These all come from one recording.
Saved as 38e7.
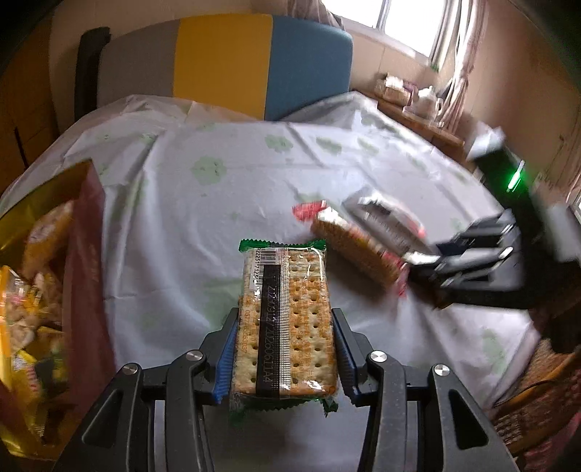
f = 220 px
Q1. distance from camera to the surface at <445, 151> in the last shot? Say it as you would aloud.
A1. Ninety-seven centimetres

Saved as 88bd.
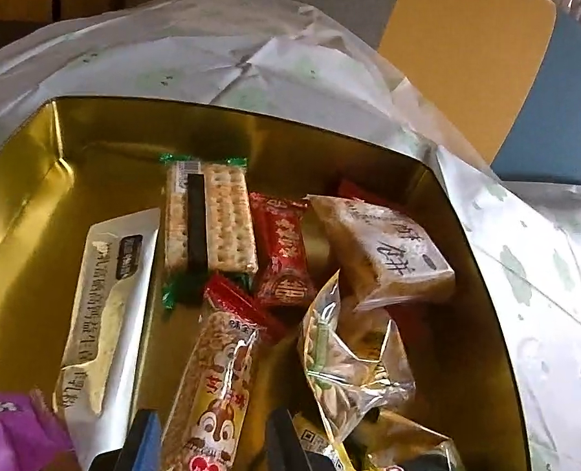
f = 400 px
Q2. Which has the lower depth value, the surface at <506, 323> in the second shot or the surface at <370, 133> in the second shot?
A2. The surface at <506, 323> in the second shot

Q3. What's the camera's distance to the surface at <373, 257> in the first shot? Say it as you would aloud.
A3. Seventeen centimetres

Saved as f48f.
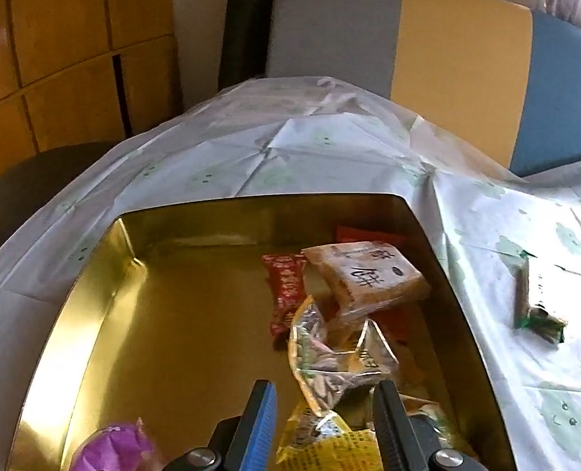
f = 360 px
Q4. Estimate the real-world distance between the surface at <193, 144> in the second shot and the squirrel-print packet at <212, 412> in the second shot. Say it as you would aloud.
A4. Nineteen centimetres

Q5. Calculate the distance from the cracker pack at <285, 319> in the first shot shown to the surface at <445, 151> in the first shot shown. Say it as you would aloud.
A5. One hundred forty-three centimetres

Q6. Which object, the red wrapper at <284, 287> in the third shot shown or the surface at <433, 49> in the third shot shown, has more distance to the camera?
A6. The surface at <433, 49> in the third shot shown

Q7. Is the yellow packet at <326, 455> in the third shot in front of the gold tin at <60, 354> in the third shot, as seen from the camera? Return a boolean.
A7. True

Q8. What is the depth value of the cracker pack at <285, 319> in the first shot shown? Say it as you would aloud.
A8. Eleven centimetres

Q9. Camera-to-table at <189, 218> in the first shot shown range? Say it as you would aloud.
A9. Nineteen centimetres

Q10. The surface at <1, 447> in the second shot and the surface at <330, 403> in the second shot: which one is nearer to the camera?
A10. The surface at <1, 447> in the second shot

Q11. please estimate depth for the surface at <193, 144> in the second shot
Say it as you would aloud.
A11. Twenty-seven centimetres

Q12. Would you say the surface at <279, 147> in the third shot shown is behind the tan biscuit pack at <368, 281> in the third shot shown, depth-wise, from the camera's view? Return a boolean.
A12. True

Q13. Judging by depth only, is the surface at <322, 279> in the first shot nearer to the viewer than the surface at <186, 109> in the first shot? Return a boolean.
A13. True

